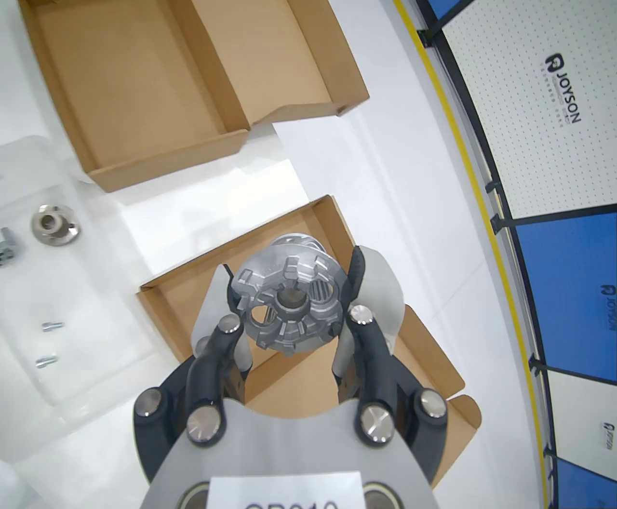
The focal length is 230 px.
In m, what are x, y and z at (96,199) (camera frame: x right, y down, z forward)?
(-0.289, -0.077, 0.310)

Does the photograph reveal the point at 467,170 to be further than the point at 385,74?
Yes

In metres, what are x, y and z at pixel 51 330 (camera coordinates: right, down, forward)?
(-0.332, 0.100, 0.285)

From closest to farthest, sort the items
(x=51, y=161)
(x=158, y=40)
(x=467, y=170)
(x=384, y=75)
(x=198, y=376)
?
(x=198, y=376), (x=51, y=161), (x=158, y=40), (x=384, y=75), (x=467, y=170)

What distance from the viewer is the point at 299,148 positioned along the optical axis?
112.0 cm

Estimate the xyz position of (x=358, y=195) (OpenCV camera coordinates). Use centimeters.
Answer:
(30.1, -31.1, 124.5)

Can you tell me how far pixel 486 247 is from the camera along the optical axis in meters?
1.660

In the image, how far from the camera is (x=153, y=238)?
33.8 cm

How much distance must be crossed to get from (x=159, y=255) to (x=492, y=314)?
211.7 cm

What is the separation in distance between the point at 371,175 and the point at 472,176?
0.930 m

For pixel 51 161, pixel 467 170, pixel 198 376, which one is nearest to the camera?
pixel 198 376

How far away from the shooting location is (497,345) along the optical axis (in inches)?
63.95

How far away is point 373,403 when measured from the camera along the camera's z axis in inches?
2.38

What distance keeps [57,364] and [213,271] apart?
23.3 centimetres

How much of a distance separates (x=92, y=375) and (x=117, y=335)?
6.1 centimetres

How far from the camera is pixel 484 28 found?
115.6 centimetres

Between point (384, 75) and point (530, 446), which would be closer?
point (384, 75)

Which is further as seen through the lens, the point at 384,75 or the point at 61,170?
the point at 384,75

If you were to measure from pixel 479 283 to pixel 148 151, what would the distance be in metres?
1.991

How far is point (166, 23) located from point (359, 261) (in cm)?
52.3

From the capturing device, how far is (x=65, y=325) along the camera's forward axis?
11.50 inches

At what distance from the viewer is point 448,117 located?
62.23 inches

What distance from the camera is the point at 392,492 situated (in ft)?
0.151
